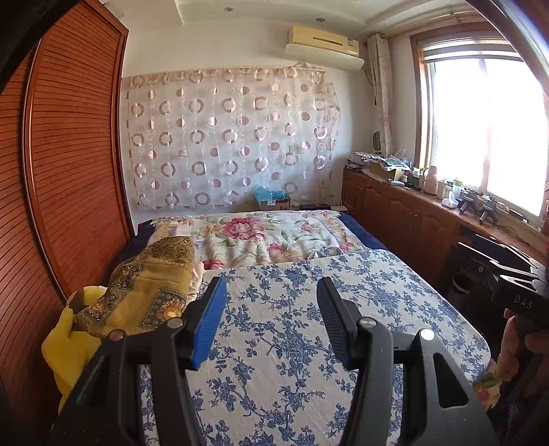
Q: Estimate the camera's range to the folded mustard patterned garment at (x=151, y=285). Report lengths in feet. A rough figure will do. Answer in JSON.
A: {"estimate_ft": 1}
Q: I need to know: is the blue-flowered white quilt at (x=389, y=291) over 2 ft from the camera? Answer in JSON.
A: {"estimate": false}
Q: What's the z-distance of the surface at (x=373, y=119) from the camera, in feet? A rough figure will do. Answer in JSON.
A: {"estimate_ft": 7}
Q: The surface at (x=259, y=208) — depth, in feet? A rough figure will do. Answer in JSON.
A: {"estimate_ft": 7}
